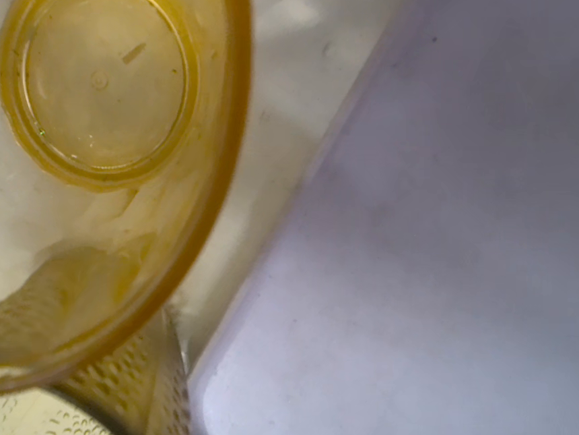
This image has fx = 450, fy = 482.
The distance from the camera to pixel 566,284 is 155 mm.
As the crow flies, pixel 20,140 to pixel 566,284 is 167 mm.
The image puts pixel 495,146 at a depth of 143 mm.
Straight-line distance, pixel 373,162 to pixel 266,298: 50 mm.
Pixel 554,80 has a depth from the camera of 140 mm.
